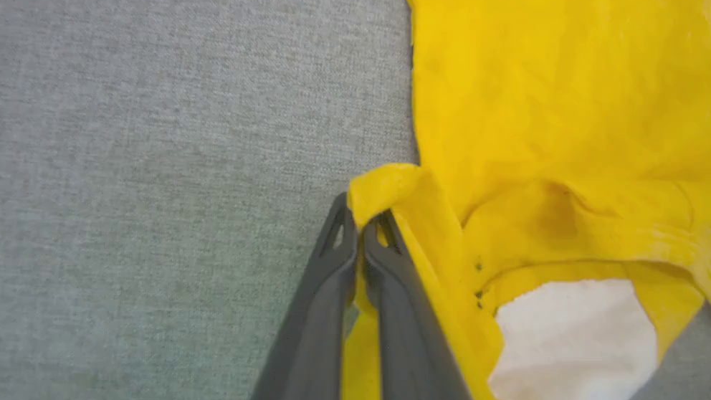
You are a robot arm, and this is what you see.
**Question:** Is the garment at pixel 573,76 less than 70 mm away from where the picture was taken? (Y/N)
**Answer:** N

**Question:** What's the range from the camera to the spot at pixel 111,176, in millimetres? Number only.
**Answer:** 107

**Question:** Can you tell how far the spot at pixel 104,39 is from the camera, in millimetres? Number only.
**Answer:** 108

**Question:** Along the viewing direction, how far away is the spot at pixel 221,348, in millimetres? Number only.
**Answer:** 113

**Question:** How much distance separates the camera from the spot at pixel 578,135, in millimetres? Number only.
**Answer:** 138

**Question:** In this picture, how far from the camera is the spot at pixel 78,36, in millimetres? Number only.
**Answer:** 107

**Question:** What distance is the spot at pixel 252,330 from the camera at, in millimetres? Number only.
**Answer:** 115

